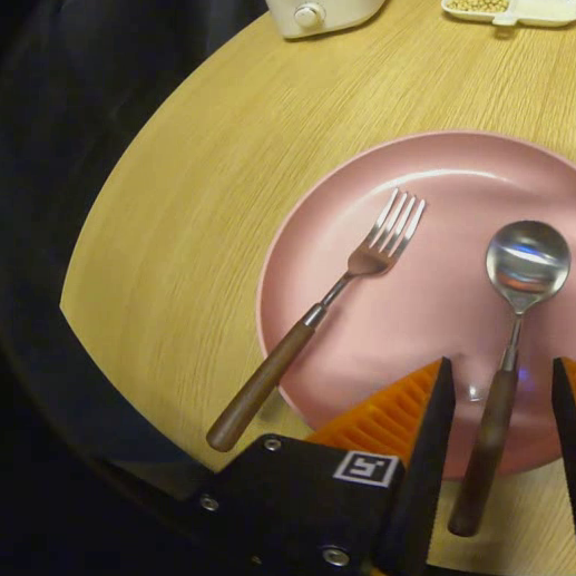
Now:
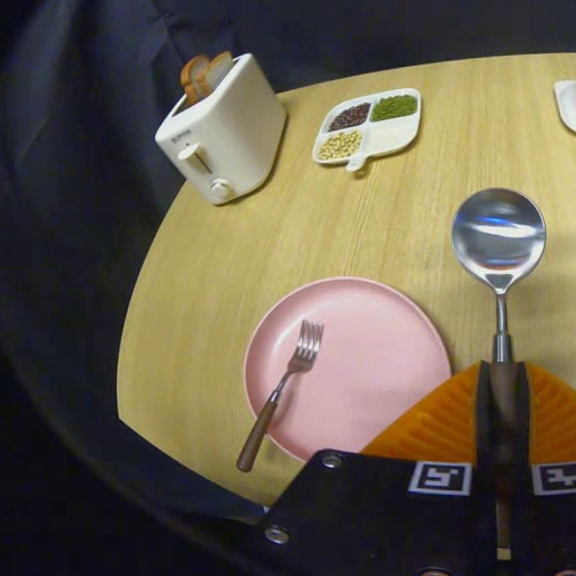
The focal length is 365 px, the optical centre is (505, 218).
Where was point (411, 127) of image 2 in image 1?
[572, 8]
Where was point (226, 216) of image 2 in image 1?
[298, 53]
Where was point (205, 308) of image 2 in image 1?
[228, 155]
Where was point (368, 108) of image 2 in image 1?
out of view
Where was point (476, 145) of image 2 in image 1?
out of view
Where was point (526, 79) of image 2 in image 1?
out of view
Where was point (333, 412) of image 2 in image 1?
[403, 347]
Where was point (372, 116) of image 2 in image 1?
out of view
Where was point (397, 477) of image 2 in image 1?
on the gripper
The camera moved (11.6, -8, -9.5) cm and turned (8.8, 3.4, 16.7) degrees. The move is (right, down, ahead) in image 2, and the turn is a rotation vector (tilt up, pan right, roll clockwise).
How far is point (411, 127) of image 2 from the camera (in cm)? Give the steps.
In image 1: (572, 8)
Lens distortion: too large to triangulate
Estimated depth: about 47.7 cm
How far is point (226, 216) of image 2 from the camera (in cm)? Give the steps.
In image 1: (298, 53)
Lens distortion: too large to triangulate
Estimated depth: about 41.7 cm
